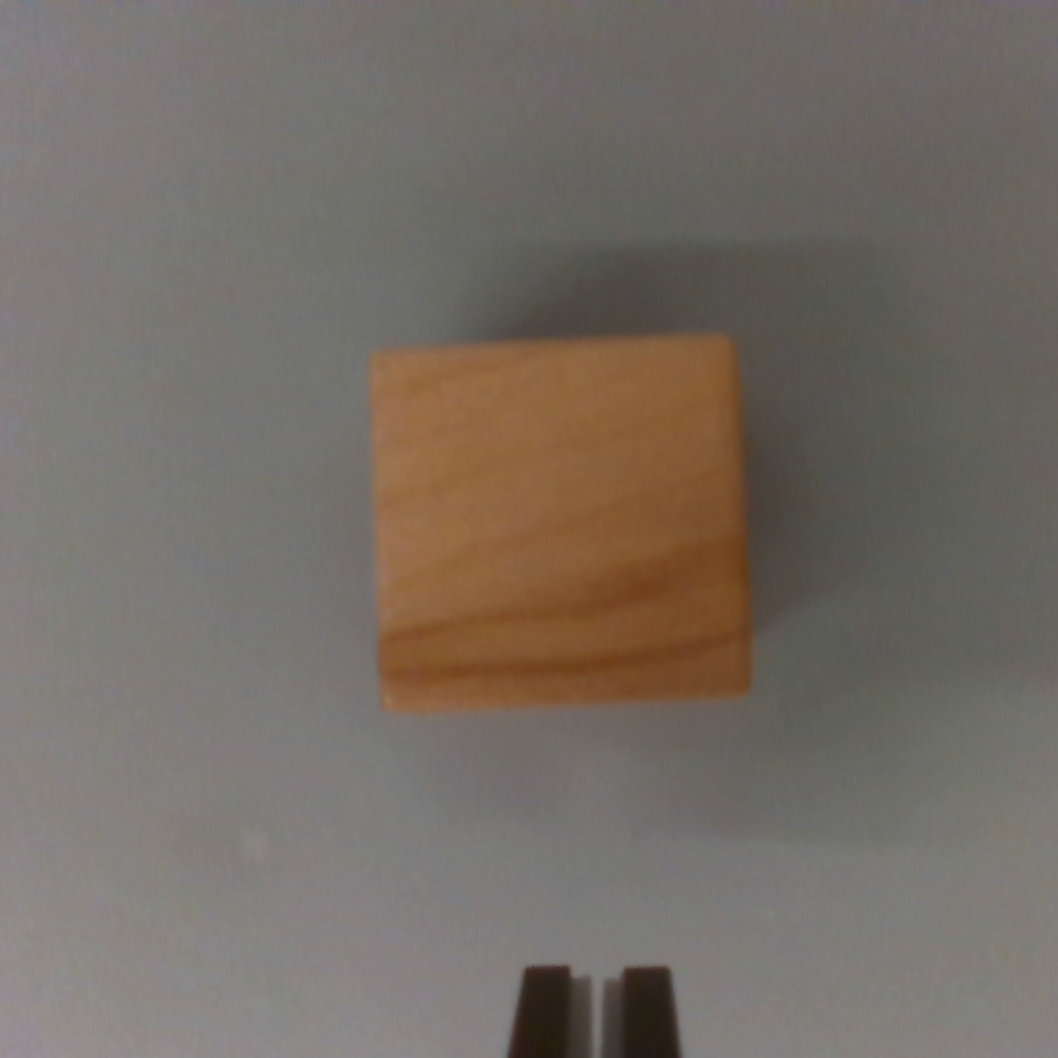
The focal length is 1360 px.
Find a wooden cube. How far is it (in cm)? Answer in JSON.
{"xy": [560, 490], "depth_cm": 16.1}
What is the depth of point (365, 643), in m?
0.20
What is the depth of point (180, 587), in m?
0.20
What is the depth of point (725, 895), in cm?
20.5
